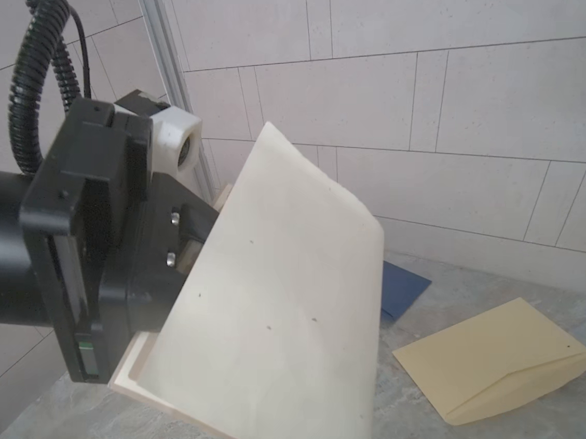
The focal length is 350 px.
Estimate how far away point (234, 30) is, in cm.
61.1
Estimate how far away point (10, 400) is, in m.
0.64
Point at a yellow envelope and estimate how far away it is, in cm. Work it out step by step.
Pixel: (504, 358)
Edge pixels: (423, 392), (565, 332)
Span in the image = √((565 − 423)² + (392 − 332)²) = 154 px
Physical span ≈ 22.1 cm
Depth = focal length × physical span / span in the image = 350 × 22.1 / 154 = 50.2 cm
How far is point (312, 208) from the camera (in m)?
0.20
